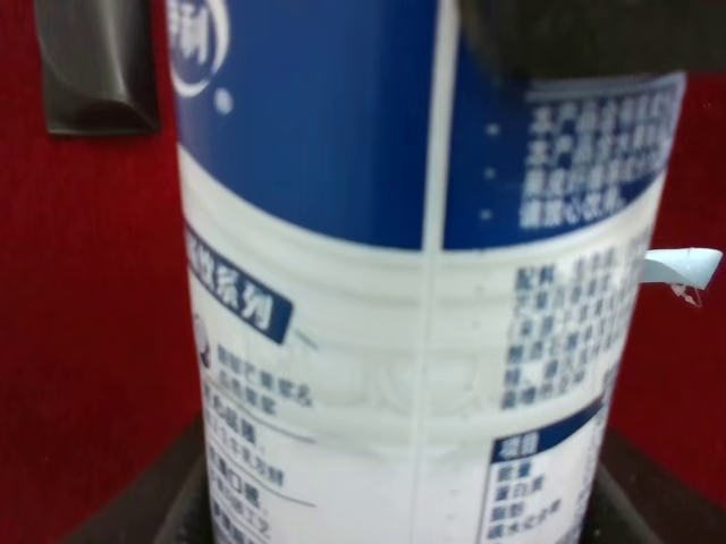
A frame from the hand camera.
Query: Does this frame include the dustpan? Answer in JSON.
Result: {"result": false}
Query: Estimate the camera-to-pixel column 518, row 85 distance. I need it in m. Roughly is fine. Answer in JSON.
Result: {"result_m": 0.05}
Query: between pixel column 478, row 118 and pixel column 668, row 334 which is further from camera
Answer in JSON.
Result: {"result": "pixel column 668, row 334"}
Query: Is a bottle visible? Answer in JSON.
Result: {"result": true}
